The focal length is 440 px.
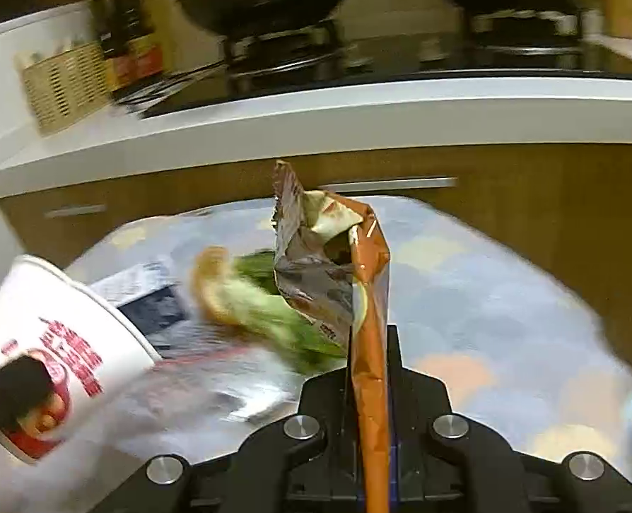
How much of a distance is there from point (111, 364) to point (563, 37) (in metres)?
0.740

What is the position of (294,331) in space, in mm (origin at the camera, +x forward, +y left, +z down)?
(283, 15, 49)

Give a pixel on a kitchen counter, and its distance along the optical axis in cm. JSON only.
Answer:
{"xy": [375, 110], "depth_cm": 42.2}

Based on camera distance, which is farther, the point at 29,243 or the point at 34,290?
the point at 29,243

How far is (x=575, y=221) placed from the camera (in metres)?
0.449

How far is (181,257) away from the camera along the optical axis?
438 mm

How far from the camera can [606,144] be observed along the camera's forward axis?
38.3 centimetres

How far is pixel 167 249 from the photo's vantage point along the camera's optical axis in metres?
0.455

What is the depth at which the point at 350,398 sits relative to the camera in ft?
0.289

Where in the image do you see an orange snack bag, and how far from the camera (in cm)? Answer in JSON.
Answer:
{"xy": [367, 343], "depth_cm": 7.6}

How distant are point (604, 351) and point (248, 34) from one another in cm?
66.4

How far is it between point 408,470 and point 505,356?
8.86 inches

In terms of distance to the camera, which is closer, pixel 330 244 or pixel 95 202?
pixel 330 244

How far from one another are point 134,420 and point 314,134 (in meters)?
0.328

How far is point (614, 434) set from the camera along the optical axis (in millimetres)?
199

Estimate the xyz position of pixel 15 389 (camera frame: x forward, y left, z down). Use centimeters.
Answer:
(11.8, 10.5, 4.6)

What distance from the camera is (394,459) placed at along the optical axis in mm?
74

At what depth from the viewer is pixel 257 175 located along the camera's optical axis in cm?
50.8

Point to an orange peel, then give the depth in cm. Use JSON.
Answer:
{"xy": [214, 282], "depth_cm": 33.0}

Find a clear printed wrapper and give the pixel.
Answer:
(205, 386)

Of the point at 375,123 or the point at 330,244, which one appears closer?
the point at 330,244
